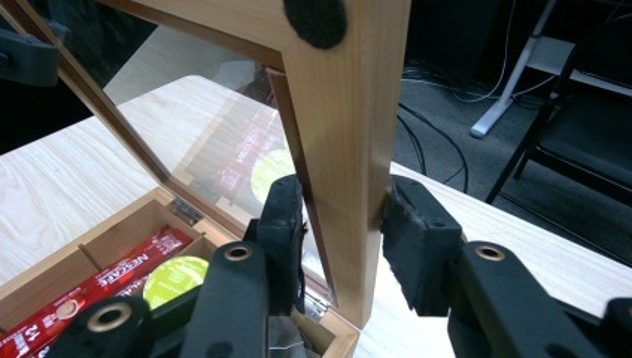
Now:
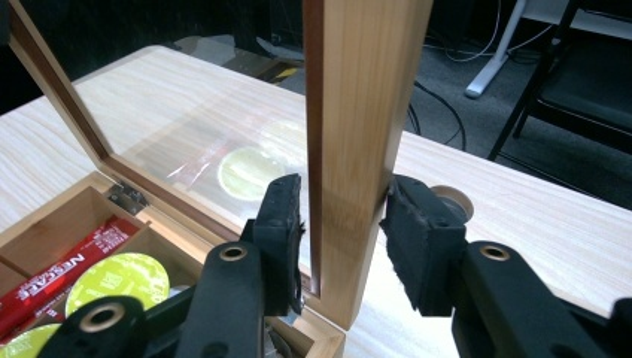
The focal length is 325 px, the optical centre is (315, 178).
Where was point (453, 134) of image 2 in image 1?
[457, 171]
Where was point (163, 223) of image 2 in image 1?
[215, 234]
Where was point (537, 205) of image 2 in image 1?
[523, 244]
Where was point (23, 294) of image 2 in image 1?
[102, 282]
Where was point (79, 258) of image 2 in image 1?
[144, 257]
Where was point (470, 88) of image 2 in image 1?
[475, 128]
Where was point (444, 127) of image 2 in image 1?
[449, 163]
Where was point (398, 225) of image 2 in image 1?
on the gripper
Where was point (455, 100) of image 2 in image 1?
[460, 138]
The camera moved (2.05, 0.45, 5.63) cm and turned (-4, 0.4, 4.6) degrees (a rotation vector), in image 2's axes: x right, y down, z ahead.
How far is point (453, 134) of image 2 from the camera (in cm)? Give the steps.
Same point in image 1: (457, 171)
Lens distortion: small
Without the rotation = (457, 171) rotated by (4, -0.4, -4.6) degrees = (453, 137)
Shift in y = 137 − 134 = 3 px, too small to triangulate
Estimated depth ≈ 134.9 cm
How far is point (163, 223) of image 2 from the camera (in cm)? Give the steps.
Same point in image 1: (215, 234)
Lens distortion: small
Without the rotation = (215, 234) rotated by (4, -0.4, -4.6) degrees = (217, 219)
Shift in x = 217 − 163 = 54 px
Pixels from centre = 217 − 315 = -98 px
Depth = (focal length × move right − pixels from centre × move ahead) ÷ shift = (325 × 2.05 − (-98) × 5.63) ÷ 54 = (666.25 − (-551.74)) ÷ 54 = 1217.99 ÷ 54 = 22.6 cm
